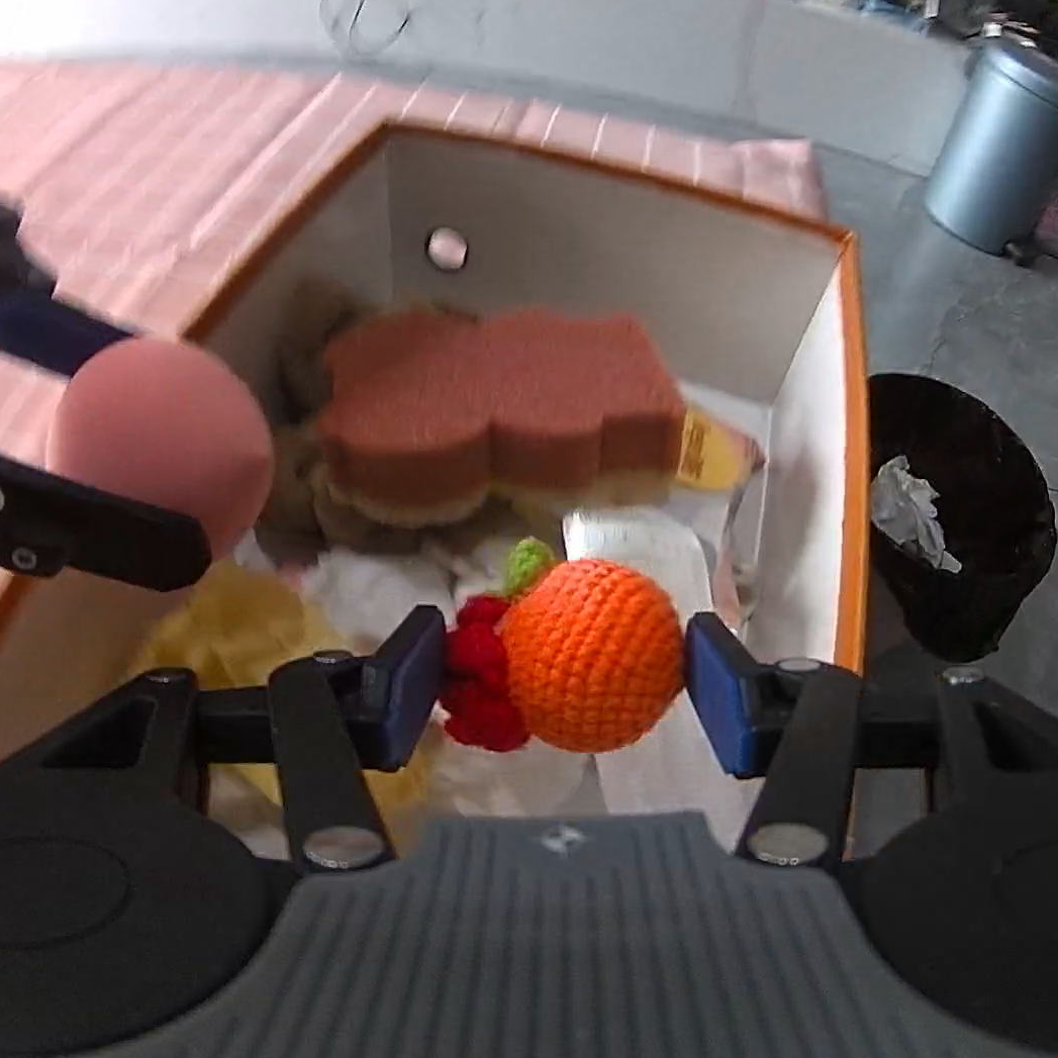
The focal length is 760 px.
max dimension of the red-brown sponge at (448, 412): 12 cm
lens-to-pink checked cloth at (145, 175) distance: 46 cm
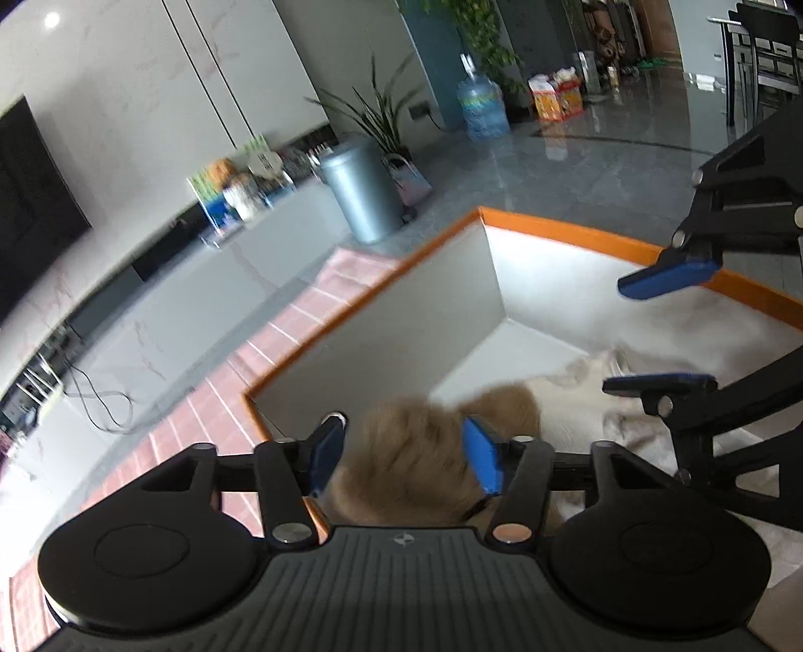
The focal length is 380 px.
lens-to-grey bin at (355, 173) distance: 131 cm
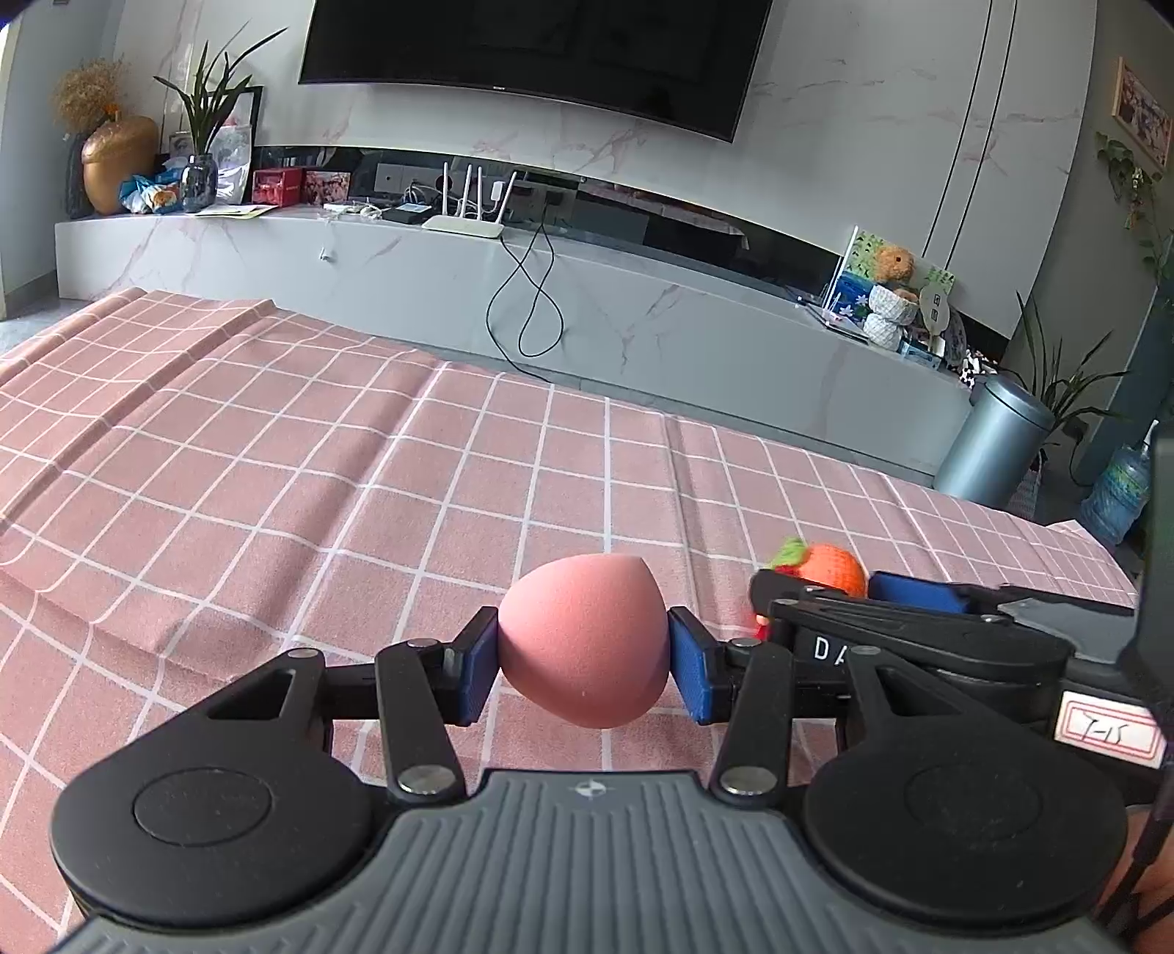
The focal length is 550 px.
lens-to-reddish-brown sponge at (585, 624) distance: 12 cm
